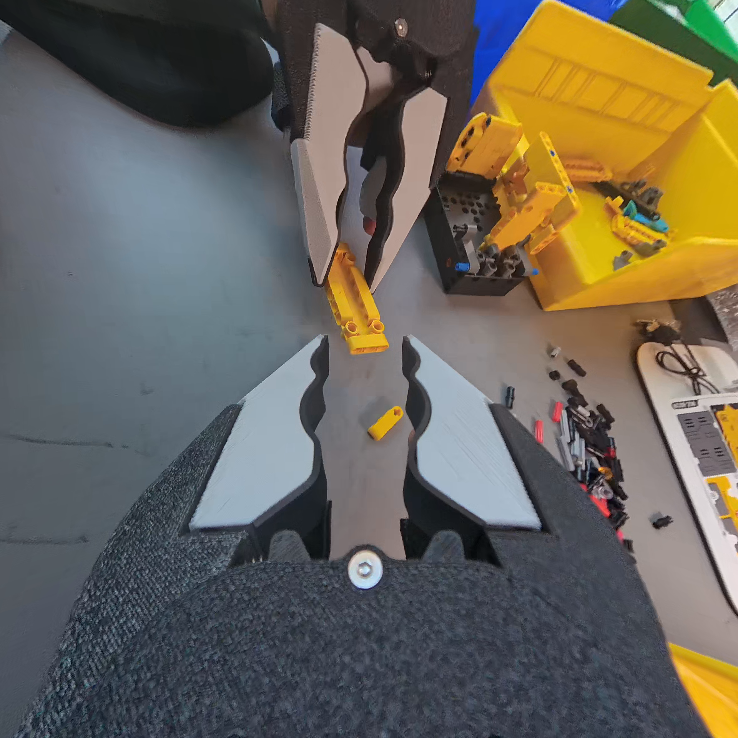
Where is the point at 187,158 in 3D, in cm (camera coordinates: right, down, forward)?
(-11.8, -13.7, 20.1)

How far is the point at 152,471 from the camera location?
14.0cm

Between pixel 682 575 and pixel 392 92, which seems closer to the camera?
pixel 392 92

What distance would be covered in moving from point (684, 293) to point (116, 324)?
19.06 inches

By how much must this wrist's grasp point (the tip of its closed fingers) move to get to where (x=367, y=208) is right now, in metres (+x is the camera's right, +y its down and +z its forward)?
(-0.001, -0.089, 0.046)

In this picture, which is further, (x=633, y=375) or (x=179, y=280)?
(x=633, y=375)

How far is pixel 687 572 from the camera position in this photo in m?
0.22

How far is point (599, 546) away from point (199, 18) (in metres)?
0.35

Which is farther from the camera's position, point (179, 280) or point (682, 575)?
point (682, 575)

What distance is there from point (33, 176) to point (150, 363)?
12.3cm

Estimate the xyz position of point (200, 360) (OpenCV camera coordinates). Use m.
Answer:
(-0.089, -0.004, 0.162)

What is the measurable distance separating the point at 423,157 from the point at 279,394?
14.5 centimetres

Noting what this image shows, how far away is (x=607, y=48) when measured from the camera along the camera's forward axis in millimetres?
262

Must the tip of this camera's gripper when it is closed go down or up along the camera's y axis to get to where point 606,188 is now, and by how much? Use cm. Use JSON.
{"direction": "up", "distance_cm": 19.5}

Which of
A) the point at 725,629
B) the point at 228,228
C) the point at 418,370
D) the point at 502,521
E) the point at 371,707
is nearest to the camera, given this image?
the point at 371,707

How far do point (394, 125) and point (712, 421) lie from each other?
0.35 meters

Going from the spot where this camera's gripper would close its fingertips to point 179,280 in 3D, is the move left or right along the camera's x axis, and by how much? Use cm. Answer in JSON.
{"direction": "left", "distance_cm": 10.6}

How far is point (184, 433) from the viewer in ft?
0.49

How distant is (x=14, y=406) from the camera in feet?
0.43

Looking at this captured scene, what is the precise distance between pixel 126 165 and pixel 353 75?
14.8cm

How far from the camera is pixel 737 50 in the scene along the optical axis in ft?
1.41

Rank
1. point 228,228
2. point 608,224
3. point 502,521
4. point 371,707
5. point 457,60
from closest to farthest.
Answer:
point 371,707 → point 502,521 → point 457,60 → point 228,228 → point 608,224

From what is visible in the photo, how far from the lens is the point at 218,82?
21.3 cm

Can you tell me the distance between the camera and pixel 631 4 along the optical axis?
13.23 inches

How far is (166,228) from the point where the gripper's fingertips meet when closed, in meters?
0.14

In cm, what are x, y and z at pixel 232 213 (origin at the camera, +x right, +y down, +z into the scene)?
(-8.7, -10.0, 19.9)

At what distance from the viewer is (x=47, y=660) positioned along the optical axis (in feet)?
0.36
